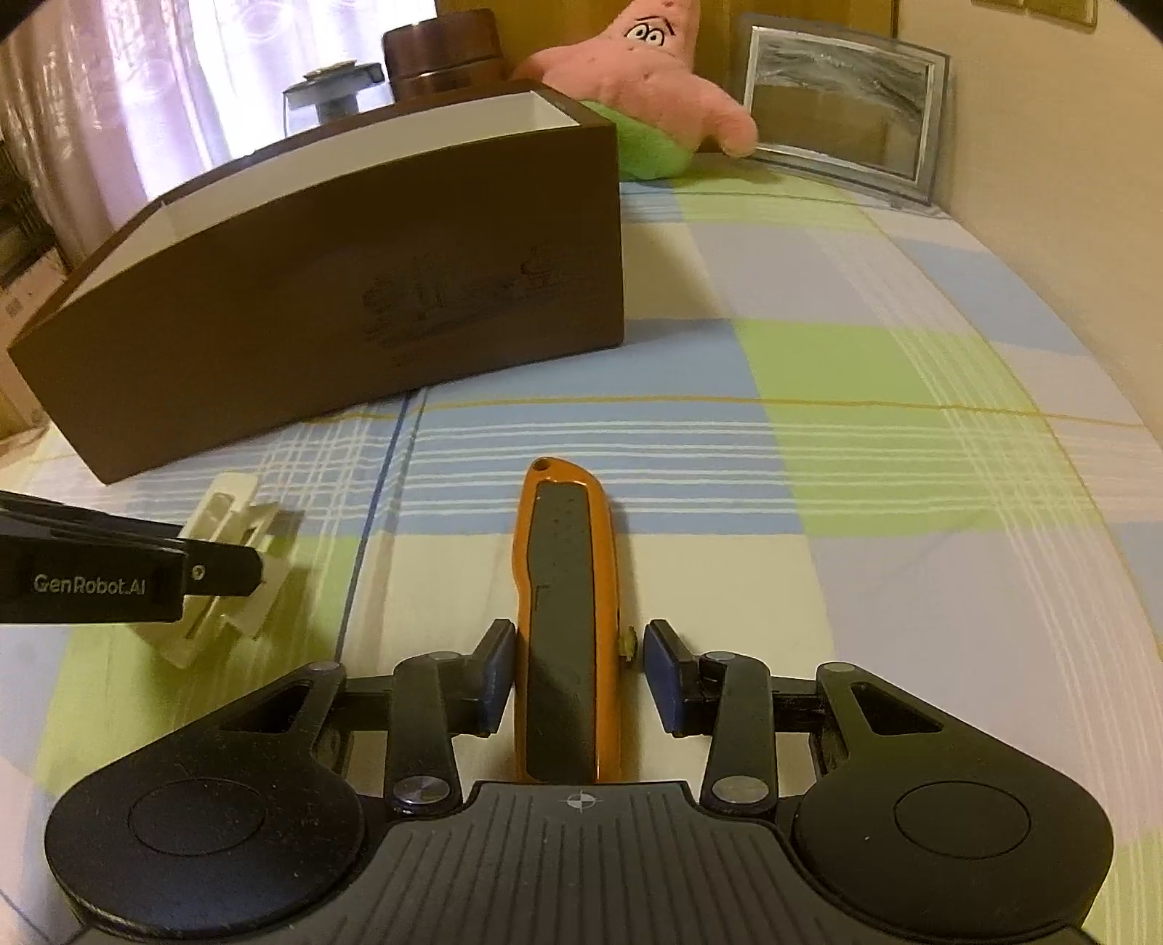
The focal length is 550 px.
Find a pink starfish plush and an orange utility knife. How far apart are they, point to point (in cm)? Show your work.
Pink starfish plush: pixel (636, 67), depth ≈ 35.2 cm
Orange utility knife: pixel (563, 539), depth ≈ 15.7 cm
Offset across the image ≈ 38.7 cm
Depth offset = 35.2 - 15.7 = 19.5 cm
Total distance = √(offset across the image² + depth offset²) = √(38.7² + 19.5²) = 43.3 cm
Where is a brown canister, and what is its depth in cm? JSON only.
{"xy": [454, 50], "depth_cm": 34.5}
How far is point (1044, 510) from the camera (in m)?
0.18
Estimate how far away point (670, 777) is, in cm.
14.0
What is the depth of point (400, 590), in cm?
19.4
